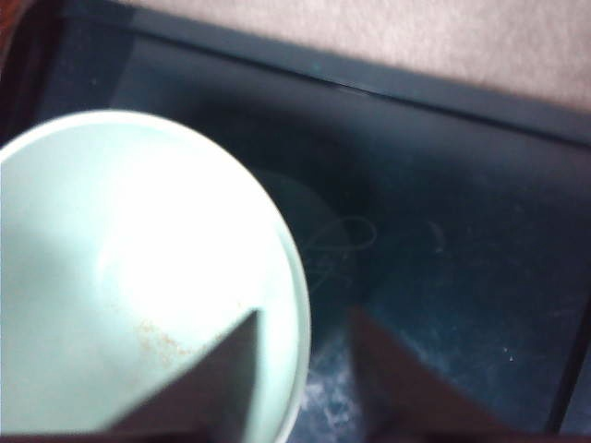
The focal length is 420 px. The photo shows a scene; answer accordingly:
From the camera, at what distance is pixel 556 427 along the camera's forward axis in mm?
140

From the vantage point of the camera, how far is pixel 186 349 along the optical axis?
16.5cm

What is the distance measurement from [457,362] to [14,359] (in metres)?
0.154

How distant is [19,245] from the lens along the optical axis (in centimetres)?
14.6

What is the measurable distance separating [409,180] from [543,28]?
0.071m

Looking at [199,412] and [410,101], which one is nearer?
[199,412]

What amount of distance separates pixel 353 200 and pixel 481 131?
0.167ft

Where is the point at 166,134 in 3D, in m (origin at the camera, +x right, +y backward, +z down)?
(-0.039, -0.119, -0.025)

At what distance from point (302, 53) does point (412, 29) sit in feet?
0.137

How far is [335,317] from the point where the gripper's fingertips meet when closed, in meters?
0.036

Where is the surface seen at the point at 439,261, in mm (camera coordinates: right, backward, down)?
(49, -150, 15)

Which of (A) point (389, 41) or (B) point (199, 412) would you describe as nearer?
(B) point (199, 412)

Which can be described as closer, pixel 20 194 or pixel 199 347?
pixel 20 194

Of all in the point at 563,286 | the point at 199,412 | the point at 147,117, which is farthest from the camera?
the point at 563,286

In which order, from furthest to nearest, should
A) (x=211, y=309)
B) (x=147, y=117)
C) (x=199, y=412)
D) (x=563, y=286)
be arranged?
(x=211, y=309) > (x=563, y=286) > (x=147, y=117) > (x=199, y=412)

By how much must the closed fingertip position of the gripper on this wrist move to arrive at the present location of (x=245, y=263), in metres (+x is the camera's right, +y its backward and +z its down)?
(-0.023, -0.034, -0.013)

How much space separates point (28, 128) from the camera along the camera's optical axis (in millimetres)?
186

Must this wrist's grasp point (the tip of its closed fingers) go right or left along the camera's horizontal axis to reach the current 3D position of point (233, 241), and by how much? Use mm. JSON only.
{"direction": "left", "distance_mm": 28}

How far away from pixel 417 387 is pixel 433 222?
8.2 centimetres

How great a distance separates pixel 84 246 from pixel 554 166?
0.174 metres

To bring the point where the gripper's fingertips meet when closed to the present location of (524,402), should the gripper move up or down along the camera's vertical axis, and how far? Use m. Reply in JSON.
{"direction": "down", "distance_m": 0.033}

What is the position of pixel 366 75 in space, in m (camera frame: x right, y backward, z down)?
(0.023, -0.154, -0.054)

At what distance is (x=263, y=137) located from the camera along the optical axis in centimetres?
16.4

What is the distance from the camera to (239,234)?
6.15 inches

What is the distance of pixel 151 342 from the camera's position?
16.7cm

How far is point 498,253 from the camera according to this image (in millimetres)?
146

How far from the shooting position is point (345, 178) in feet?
0.516
